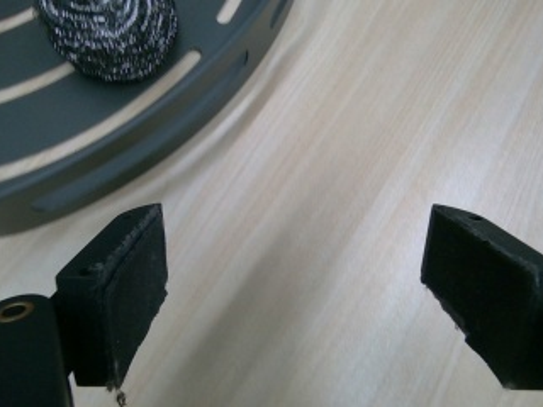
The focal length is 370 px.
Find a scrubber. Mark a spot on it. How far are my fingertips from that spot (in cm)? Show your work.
Where the fingertips would meet: at (294, 228), depth ≈ 11.4 cm
Scrubber: at (107, 39), depth ≈ 15.3 cm
Forward = object depth - fingertip depth = 15.3 - 11.4 = 3.9 cm
Right of the fingertips ≈ -7.4 cm
Down from the fingertips ≈ -7.6 cm
Straight-line distance = √(forward² + right² + down²) = √(3.9² + (-7.4)² + (-7.6)²) = 11.3 cm
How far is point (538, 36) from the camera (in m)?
0.208
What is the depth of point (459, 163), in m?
0.185
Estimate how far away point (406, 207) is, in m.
0.177
